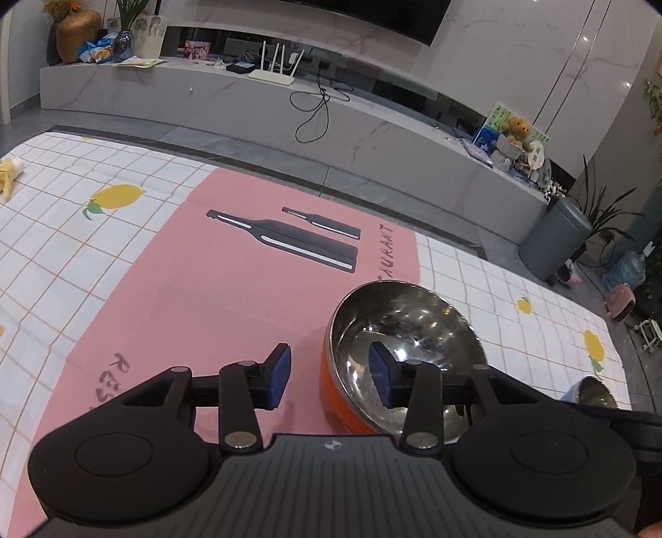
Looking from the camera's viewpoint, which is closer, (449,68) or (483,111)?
(449,68)

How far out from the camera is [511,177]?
1.247m

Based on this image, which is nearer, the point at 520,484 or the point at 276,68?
the point at 520,484

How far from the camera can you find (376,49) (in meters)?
1.112

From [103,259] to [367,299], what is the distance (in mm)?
243

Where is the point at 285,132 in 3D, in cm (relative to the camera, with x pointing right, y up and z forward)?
(-19.8, 61.5, 120.4)

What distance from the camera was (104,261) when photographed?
0.760ft

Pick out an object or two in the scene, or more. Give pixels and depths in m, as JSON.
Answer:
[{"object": "pink restaurant-print placemat", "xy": [199, 290], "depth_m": 0.248}]

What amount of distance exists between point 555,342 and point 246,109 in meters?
1.317

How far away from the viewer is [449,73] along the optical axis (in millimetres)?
1129

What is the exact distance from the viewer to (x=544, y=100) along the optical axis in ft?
3.582

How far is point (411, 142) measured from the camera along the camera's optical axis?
1.186m

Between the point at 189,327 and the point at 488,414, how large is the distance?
0.722 feet

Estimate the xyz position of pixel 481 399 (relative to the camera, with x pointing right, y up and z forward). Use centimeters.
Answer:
(4.2, -3.4, 7.5)

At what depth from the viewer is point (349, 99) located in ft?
3.928

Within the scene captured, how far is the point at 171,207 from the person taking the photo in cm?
30.1

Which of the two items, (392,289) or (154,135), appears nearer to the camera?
(392,289)

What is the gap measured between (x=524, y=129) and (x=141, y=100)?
6.149 ft
